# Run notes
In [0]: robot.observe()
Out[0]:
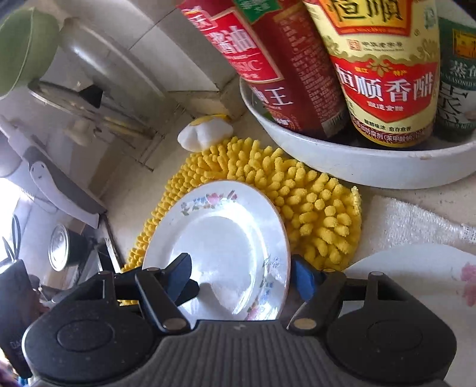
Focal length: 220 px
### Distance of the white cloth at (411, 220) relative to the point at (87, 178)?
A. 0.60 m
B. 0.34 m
A.

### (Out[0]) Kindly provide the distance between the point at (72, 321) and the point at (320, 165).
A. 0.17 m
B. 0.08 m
A.

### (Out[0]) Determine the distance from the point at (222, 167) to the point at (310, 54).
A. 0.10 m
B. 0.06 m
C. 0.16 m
C.

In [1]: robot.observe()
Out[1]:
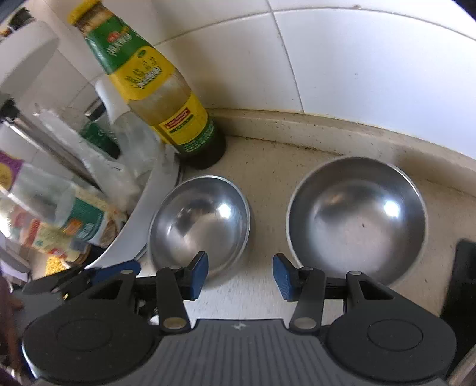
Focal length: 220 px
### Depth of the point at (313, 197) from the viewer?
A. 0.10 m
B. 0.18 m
B.

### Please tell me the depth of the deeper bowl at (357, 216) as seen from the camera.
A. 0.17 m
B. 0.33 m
A.

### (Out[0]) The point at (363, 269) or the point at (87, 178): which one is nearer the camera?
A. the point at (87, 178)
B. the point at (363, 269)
B.

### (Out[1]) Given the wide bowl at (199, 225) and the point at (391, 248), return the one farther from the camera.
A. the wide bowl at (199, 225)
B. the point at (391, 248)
A.

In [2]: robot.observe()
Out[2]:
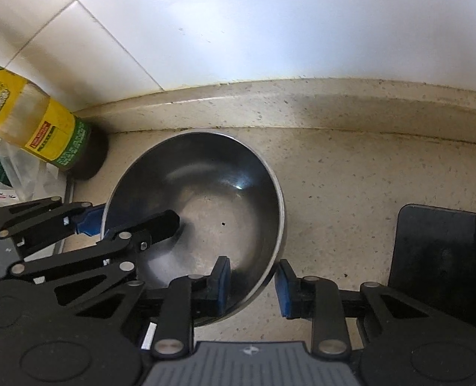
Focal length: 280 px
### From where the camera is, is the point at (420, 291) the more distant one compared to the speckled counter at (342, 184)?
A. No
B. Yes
A.

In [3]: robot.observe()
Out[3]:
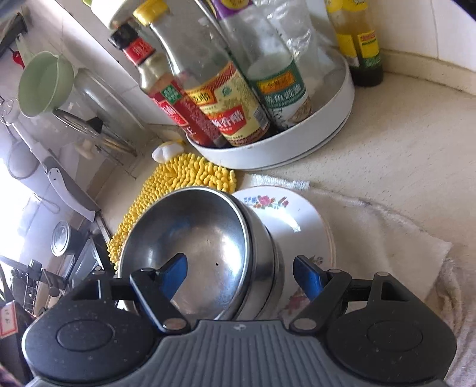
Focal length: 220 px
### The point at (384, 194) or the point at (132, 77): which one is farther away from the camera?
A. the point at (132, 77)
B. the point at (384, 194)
A.

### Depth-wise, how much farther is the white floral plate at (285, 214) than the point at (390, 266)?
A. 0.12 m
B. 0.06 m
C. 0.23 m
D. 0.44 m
B.

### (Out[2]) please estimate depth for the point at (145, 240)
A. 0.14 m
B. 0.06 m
A.

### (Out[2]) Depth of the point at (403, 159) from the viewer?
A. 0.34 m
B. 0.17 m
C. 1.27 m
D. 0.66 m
B.

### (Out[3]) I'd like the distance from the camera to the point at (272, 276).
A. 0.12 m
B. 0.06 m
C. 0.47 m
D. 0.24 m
A.

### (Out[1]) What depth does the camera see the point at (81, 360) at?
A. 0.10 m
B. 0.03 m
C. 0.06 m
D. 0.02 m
B.

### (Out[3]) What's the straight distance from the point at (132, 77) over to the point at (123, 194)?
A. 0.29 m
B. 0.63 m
A.

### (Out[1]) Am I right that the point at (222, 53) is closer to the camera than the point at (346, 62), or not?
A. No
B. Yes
A.

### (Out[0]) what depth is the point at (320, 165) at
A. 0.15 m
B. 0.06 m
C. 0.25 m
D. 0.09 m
A.

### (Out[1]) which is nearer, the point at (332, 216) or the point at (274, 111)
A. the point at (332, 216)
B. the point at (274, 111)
A.

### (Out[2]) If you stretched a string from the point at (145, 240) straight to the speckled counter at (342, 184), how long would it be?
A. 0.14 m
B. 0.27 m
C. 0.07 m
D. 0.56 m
A.

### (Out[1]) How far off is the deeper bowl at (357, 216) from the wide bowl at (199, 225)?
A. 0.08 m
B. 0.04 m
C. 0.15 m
C.

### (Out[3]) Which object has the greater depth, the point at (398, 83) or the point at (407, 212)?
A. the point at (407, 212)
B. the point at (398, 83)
B.

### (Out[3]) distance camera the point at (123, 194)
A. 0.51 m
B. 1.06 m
A.

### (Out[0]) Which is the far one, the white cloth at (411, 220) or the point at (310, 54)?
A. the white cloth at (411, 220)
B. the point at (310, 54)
A.

